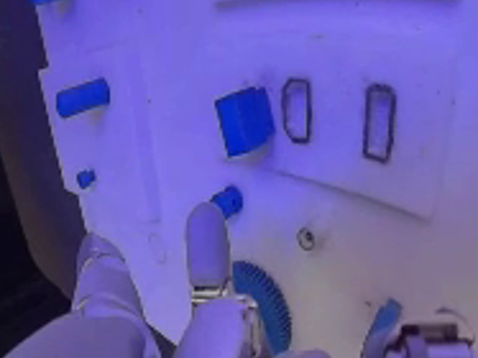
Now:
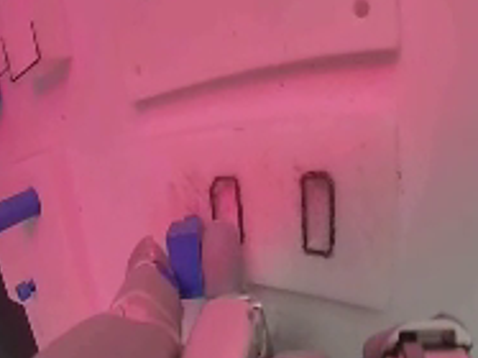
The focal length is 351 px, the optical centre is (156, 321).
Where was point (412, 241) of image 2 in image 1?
[460, 163]
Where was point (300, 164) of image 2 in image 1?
[367, 77]
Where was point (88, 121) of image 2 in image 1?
[166, 17]
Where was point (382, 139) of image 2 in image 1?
[441, 67]
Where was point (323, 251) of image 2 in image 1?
[380, 158]
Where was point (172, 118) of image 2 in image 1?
[251, 22]
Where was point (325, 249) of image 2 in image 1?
[383, 155]
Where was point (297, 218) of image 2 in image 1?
[360, 124]
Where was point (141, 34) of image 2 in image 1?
out of view
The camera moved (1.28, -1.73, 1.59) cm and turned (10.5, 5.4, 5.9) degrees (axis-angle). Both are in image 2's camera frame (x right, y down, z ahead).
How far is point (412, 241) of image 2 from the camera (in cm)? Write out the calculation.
In image 1: (460, 163)
Lens distortion: too large to triangulate
Depth: about 9.7 cm
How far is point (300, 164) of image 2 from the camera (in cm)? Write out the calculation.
In image 1: (367, 77)
Lens distortion: too large to triangulate
Depth: about 10.8 cm
